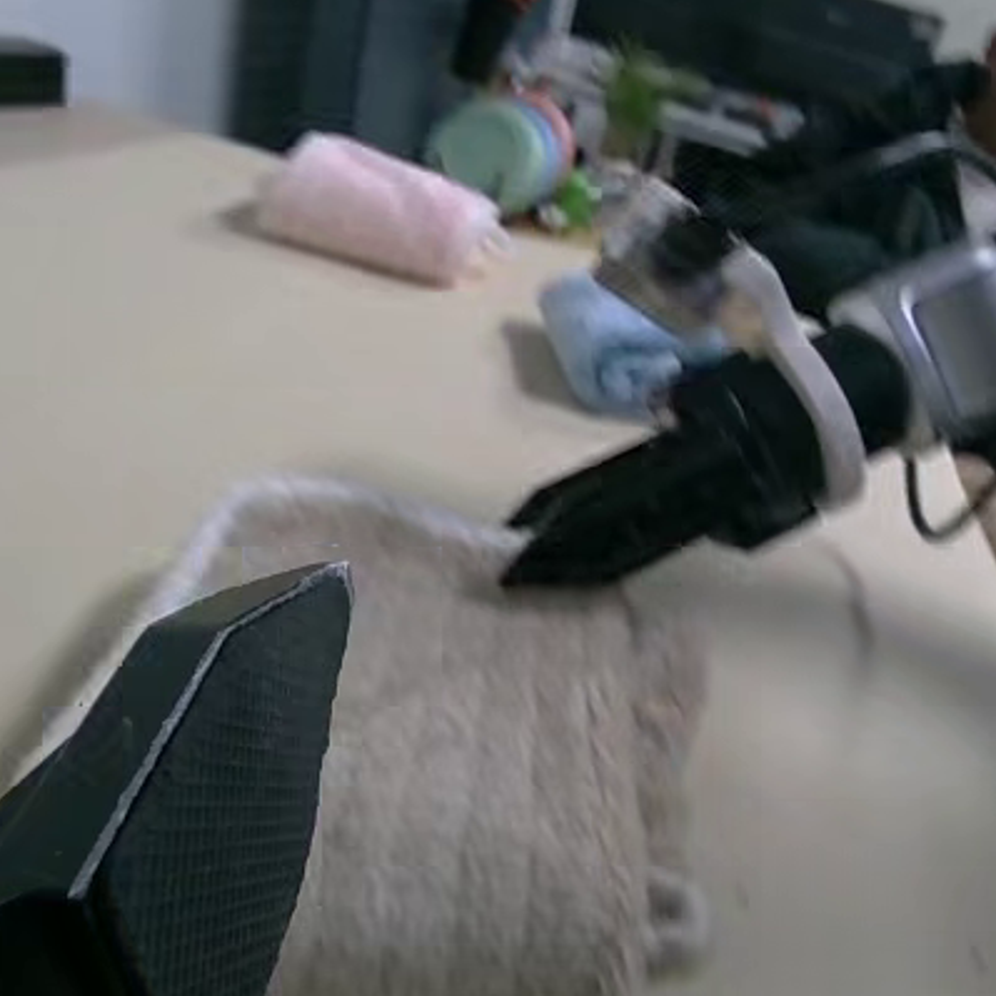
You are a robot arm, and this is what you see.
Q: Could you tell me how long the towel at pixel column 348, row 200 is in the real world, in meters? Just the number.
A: 0.152
